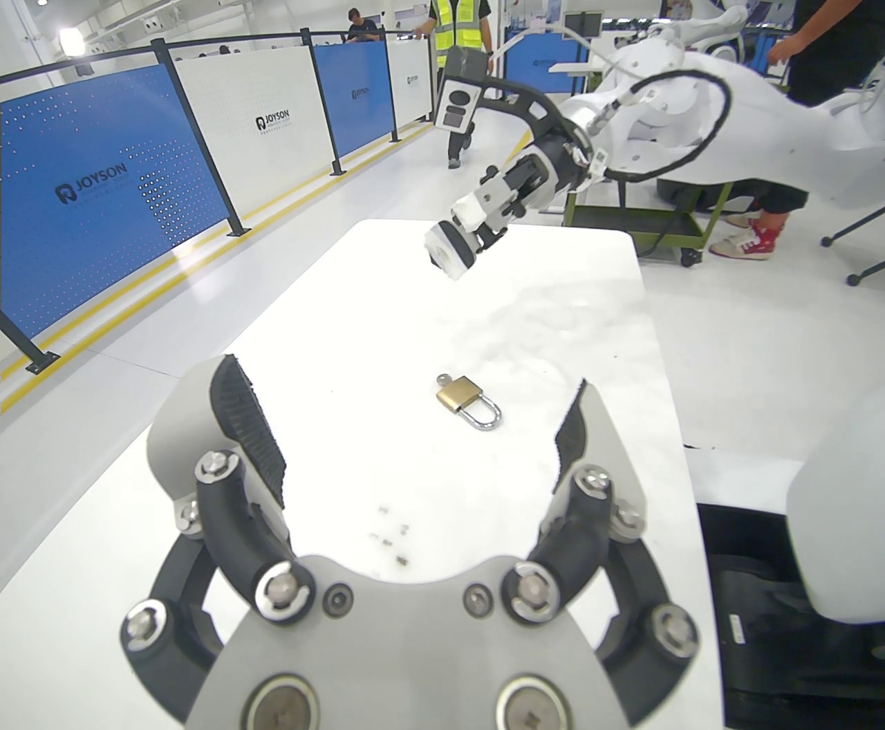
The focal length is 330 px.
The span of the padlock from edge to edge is 1.6 inches.
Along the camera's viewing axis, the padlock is 15.0 inches out.
